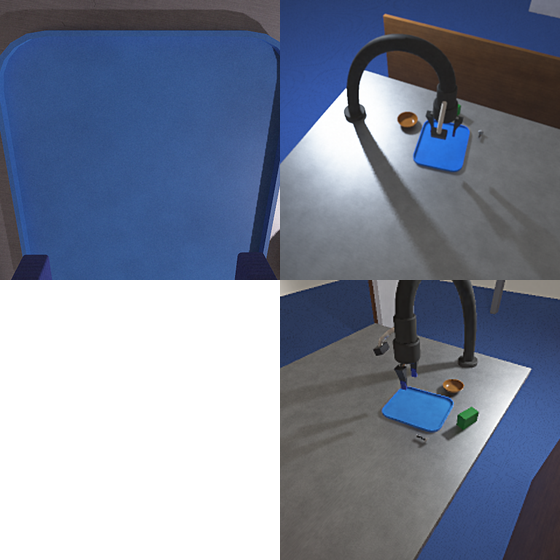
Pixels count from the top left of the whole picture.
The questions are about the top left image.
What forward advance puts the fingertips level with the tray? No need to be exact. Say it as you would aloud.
Ten centimetres.
